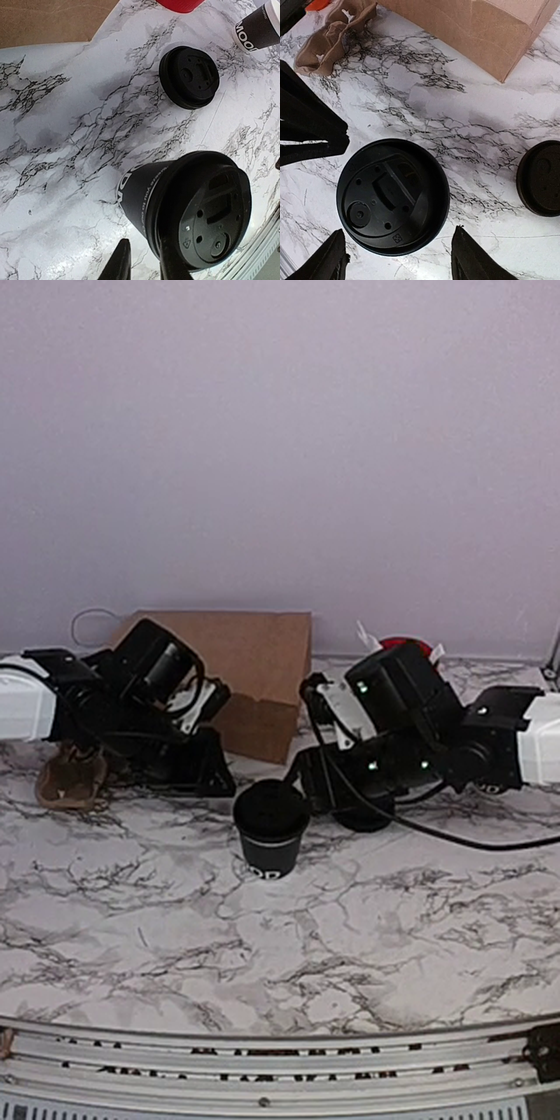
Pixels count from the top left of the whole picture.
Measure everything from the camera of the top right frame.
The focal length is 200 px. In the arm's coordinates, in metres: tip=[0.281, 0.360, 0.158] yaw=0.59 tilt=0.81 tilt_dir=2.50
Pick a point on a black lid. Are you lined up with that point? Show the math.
Black lid: at (392, 195)
Going straight down, the gripper lands at: (413, 231)
Gap right in the image ≈ -0.014 m
Gap up in the image ≈ 0.025 m
Image right, in the arm's axes = (cos(yaw), sin(yaw)) = (cos(0.59), sin(0.59)) = (0.831, 0.556)
Image up, in the arm's axes = (-sin(yaw), cos(yaw)) = (-0.556, 0.831)
Move = gap right * image right + gap up * image up = -0.014 * (0.831, 0.556) + 0.025 * (-0.556, 0.831) = (-0.026, 0.013) m
Goal = tip + move = (0.281, 0.360) + (-0.026, 0.013) = (0.255, 0.373) m
Length of the move = sqrt((-0.026)^2 + 0.013^2) = 0.029 m
Lined up (within 0.02 m)? 0.029 >= 0.02, so no
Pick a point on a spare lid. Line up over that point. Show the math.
Spare lid: at (551, 178)
Going straight down, the gripper lands at: (413, 231)
Gap right in the image ≈ 0.134 m
Gap up in the image ≈ 0.031 m
Image right, in the arm's axes = (cos(yaw), sin(yaw)) = (cos(0.59), sin(0.59)) = (0.831, 0.556)
Image up, in the arm's axes = (-sin(yaw), cos(yaw)) = (-0.556, 0.831)
Move = gap right * image right + gap up * image up = 0.134 * (0.831, 0.556) + 0.031 * (-0.556, 0.831) = (0.094, 0.100) m
Goal = tip + move = (0.281, 0.360) + (0.094, 0.100) = (0.375, 0.460) m
Length of the move = sqrt(0.094^2 + 0.100^2) = 0.137 m
Lined up to begin with (within 0.02 m)? 0.137 >= 0.02, so no
